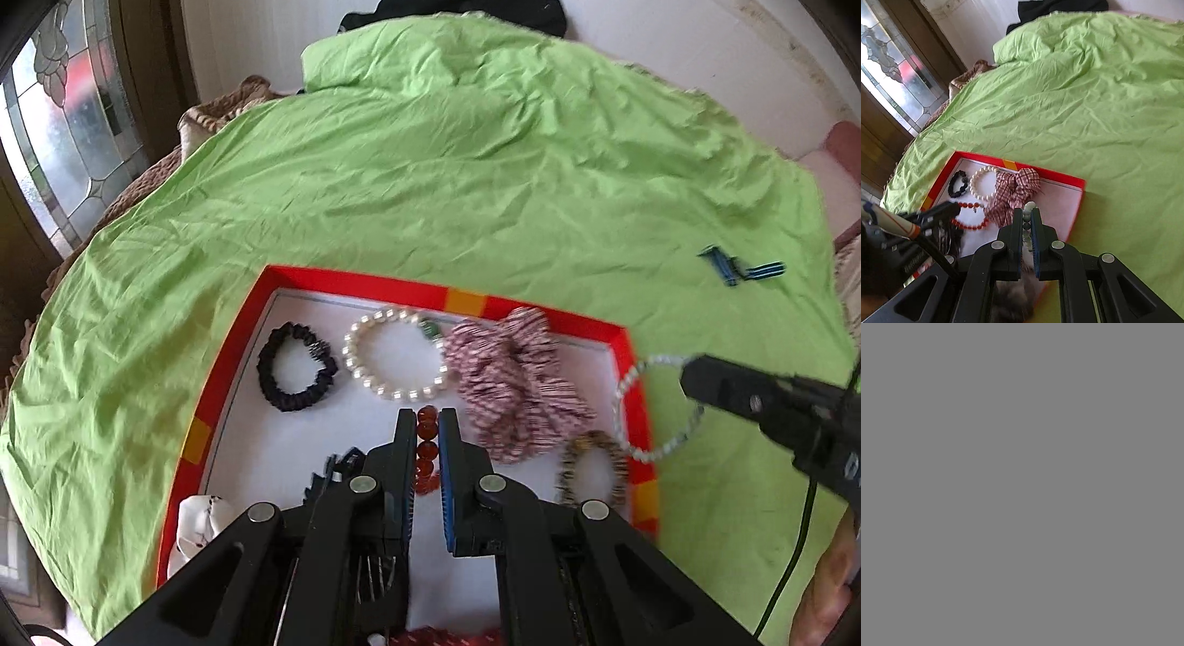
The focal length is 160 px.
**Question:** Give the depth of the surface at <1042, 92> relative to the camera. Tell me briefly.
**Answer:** Approximately 381 mm.

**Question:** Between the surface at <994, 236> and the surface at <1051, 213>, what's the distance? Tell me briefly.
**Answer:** Just about 90 mm.

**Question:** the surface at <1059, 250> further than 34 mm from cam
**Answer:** yep

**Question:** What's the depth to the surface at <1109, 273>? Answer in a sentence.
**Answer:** The surface at <1109, 273> sits about 53 mm away.

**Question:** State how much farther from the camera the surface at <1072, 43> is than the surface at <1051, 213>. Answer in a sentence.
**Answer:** Depth difference is 134 mm.

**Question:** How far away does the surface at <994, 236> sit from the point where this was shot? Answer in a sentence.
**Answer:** I'd estimate 218 mm.

